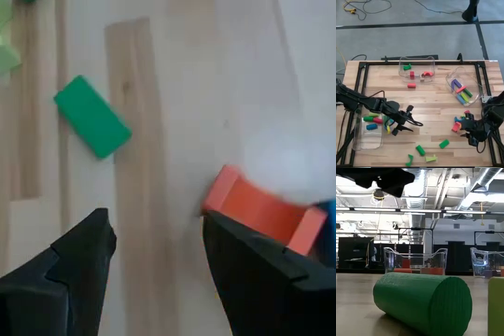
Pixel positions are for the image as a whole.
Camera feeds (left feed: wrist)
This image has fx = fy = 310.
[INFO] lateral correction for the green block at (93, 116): left
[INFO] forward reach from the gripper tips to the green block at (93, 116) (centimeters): 12.3
